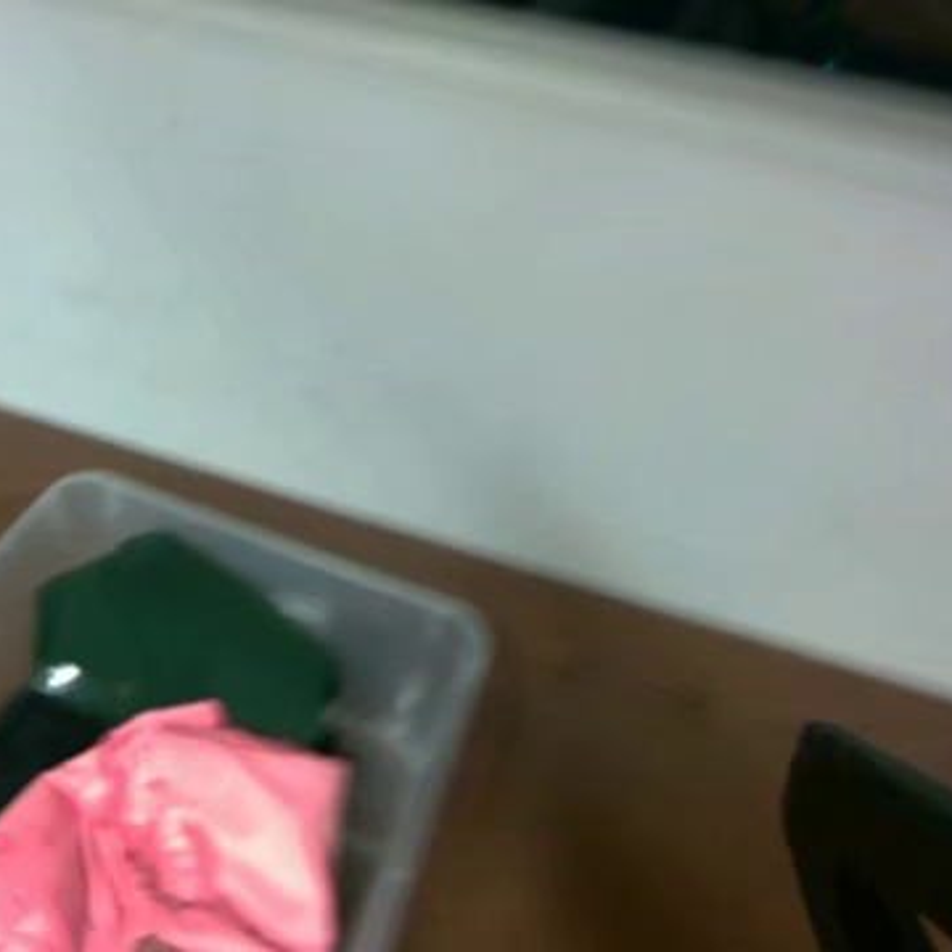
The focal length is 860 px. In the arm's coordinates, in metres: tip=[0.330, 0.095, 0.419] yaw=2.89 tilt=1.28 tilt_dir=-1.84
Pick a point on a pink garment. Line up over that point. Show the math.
Pink garment: at (170, 826)
Where the gripper would land: below the picture
Gap right in the picture: about -0.069 m
Gap up in the picture: about 0.139 m
Picture right, in the arm's axes = (cos(yaw), sin(yaw)) = (cos(2.89), sin(2.89)) = (-0.969, 0.249)
Picture up, in the arm's axes = (-sin(yaw), cos(yaw)) = (-0.249, -0.969)
Move = gap right * picture right + gap up * picture up = -0.069 * (-0.969, 0.249) + 0.139 * (-0.249, -0.969) = (0.032, -0.152) m
New position = tip + move = (0.330, 0.095) + (0.032, -0.152) = (0.362, -0.057) m
Distance to move = sqrt(0.032^2 + (-0.152)^2) = 0.155 m
Lined up already (within 0.02 m)? 0.155 >= 0.02, so no
